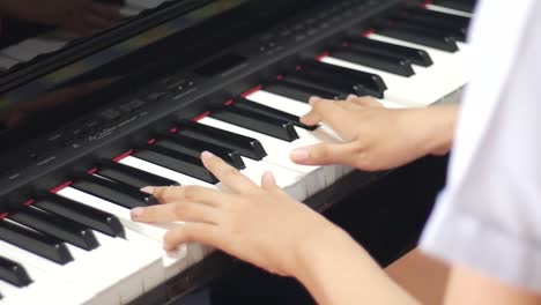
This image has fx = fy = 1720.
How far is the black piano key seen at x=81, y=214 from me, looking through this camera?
approx. 1.44 m
